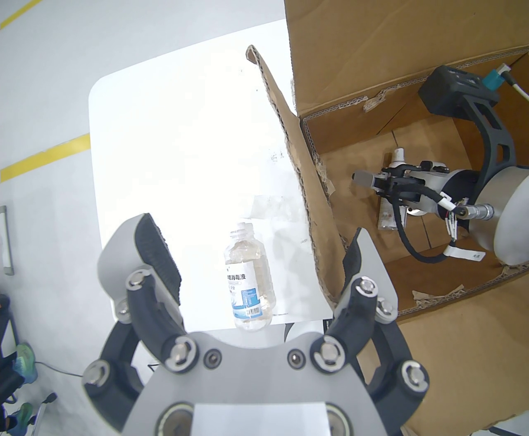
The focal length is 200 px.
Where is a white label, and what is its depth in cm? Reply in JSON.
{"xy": [245, 302], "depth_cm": 31.4}
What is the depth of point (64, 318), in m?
1.124
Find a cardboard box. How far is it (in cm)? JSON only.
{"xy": [362, 59], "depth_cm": 16.7}
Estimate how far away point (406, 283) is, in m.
0.252
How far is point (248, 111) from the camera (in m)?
0.381
